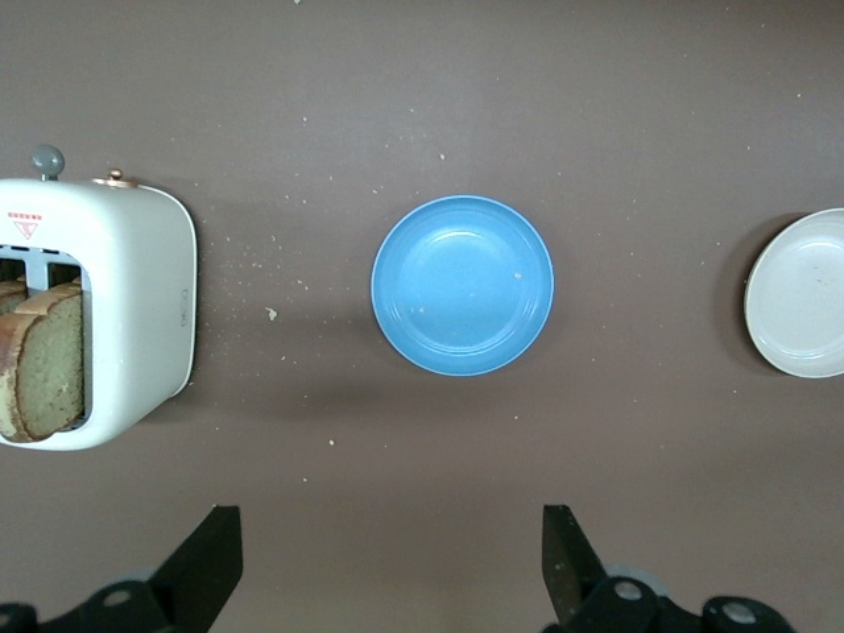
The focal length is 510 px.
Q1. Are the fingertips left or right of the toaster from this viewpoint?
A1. right

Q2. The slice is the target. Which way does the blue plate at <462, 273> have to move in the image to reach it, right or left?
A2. left

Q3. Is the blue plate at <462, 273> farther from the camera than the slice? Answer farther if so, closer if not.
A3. farther

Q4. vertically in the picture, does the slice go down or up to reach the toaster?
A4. up

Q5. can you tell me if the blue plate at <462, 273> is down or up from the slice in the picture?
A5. up

